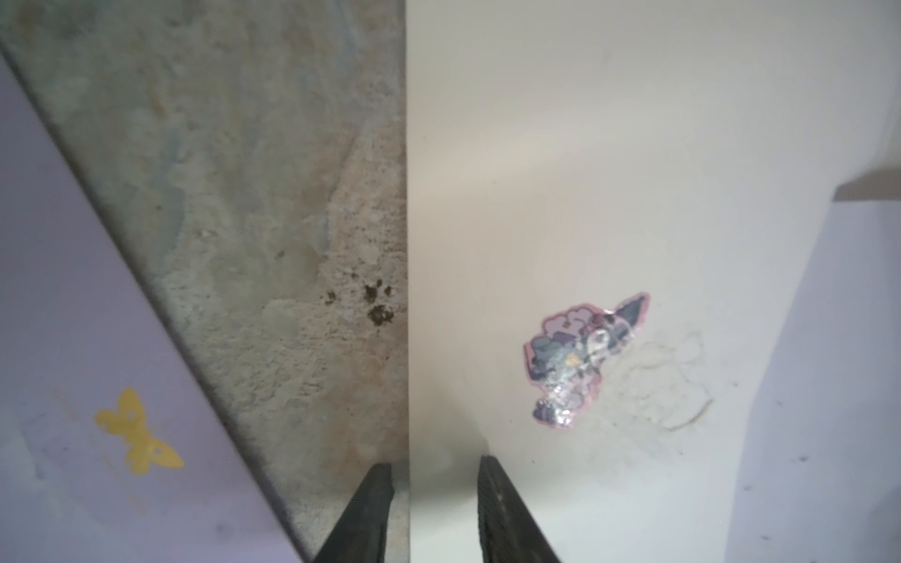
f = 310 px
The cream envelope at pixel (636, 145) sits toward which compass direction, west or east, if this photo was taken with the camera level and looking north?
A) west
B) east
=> B)
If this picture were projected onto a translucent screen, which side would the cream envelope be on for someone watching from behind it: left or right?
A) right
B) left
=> B)
